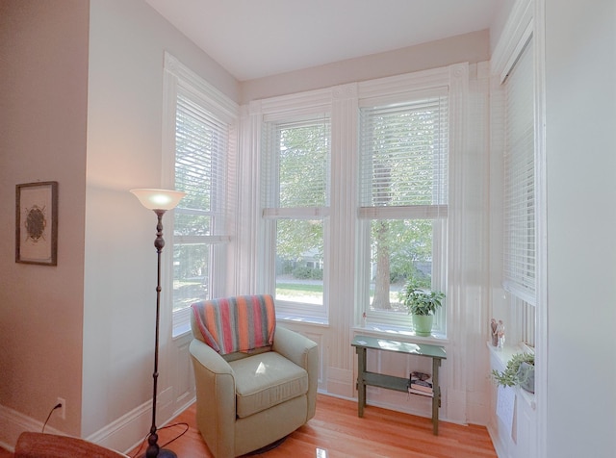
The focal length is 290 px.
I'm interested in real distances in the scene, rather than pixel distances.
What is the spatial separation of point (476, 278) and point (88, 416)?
273 cm

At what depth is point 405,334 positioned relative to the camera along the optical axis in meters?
2.39

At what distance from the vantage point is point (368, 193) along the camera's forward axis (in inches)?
103

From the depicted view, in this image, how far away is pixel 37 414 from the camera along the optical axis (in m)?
1.81

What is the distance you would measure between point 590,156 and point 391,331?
1941 millimetres

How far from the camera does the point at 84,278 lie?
1.67 m

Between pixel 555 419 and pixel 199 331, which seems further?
pixel 199 331

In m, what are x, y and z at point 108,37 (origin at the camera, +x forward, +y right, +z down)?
(1.79, -1.24, -1.20)

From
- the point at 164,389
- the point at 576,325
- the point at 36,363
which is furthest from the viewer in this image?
the point at 164,389

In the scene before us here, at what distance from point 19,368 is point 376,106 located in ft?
10.8

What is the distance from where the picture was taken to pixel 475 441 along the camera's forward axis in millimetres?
2016

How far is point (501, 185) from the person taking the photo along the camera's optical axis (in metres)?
2.14

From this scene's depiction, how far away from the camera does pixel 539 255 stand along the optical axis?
129 centimetres

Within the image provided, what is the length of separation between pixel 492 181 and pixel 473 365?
141 cm

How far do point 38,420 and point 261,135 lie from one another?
2729 mm

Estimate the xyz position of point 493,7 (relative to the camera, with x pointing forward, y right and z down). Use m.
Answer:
(2.02, 1.30, -1.55)

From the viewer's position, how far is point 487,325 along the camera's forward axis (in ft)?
7.14

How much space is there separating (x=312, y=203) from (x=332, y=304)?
98 cm

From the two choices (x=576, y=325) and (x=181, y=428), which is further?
(x=181, y=428)

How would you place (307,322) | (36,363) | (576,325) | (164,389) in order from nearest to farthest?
1. (576,325)
2. (36,363)
3. (164,389)
4. (307,322)

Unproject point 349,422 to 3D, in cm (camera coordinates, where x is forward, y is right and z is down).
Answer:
(220, 32, 148)

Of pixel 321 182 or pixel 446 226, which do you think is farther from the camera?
pixel 321 182

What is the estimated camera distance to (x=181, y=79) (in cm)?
234
